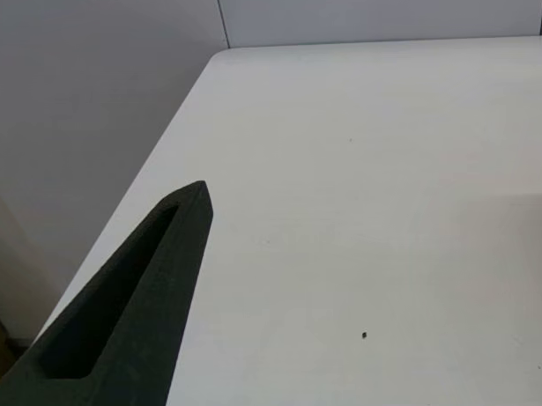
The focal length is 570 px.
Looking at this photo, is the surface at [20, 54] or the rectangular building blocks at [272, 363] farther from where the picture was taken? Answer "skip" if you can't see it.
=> skip
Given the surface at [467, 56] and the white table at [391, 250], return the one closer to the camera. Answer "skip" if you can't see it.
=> the white table at [391, 250]
